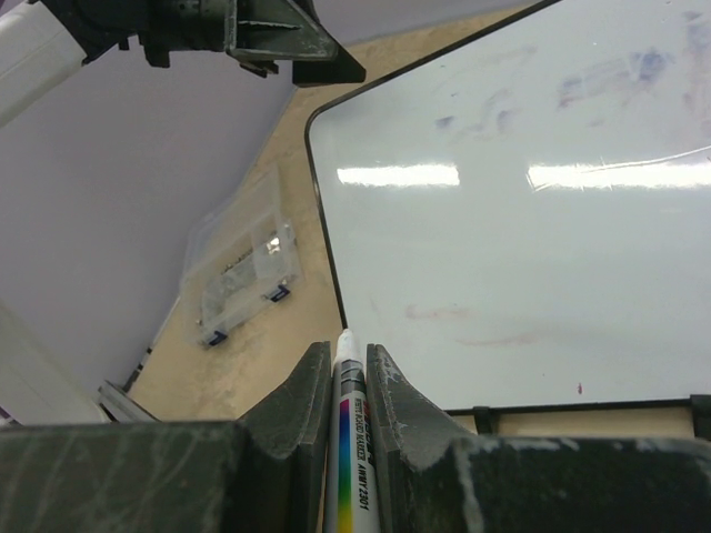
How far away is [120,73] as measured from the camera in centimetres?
74.0

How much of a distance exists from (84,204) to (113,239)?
0.07 meters

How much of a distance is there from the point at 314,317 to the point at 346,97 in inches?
10.61

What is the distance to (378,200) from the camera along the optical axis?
1.418ft

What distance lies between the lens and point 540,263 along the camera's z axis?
36.1 centimetres

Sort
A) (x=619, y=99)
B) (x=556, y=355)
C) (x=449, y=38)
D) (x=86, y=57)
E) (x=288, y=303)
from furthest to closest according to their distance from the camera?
(x=449, y=38) → (x=288, y=303) → (x=86, y=57) → (x=556, y=355) → (x=619, y=99)

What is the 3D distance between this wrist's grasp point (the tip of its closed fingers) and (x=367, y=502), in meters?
0.06

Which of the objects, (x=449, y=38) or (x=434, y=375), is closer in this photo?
(x=434, y=375)

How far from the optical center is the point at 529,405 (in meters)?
0.37

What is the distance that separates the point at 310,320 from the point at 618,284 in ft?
1.19

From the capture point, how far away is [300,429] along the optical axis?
80 millimetres

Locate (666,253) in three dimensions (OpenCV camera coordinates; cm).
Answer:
(20.6, -0.8, 31.6)

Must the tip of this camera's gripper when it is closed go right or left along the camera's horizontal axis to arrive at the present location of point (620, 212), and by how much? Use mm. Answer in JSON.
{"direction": "right", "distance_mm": 183}

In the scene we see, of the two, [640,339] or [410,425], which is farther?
[640,339]

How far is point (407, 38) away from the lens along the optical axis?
2.555 feet

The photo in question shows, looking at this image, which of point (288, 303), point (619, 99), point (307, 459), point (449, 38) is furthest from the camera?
point (449, 38)

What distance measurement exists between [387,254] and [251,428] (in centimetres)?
35.7

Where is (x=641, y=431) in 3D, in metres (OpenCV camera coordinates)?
(0.211, 0.122, 0.350)

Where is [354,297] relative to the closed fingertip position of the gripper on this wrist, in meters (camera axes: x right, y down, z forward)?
(0.001, 0.000, 0.305)

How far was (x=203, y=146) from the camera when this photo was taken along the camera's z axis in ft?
2.81

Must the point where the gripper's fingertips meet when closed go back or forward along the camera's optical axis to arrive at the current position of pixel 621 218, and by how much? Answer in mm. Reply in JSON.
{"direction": "forward", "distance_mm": 181}

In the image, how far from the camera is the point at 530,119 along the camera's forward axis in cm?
35.5

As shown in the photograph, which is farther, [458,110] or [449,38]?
[449,38]

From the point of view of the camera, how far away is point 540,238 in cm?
35.9

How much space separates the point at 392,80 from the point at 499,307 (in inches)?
8.28

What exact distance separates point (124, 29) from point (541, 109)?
1.125ft

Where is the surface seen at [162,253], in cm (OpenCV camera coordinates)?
(-33.2, -2.2, 82.9)
